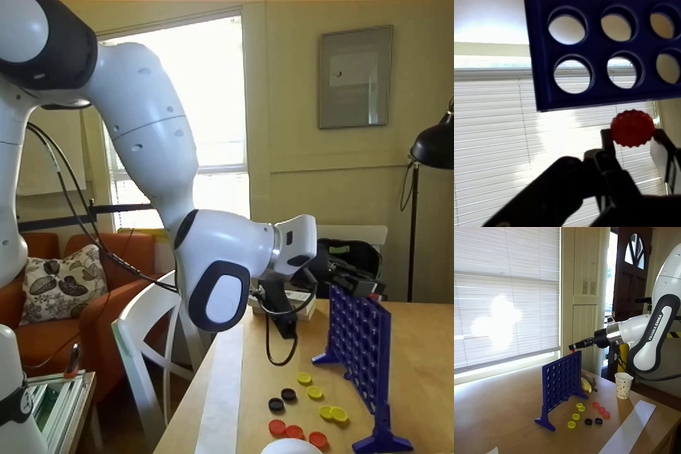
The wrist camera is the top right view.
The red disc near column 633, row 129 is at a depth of 5.9 inches.
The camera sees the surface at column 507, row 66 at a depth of 29.6 inches.
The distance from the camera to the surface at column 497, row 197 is 26.6 inches.
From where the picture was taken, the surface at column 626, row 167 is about 31.8 inches away.
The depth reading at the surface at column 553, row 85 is 6.1 inches.
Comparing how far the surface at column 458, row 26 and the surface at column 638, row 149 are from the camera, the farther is the surface at column 638, row 149.
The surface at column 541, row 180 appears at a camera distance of 4.2 inches.
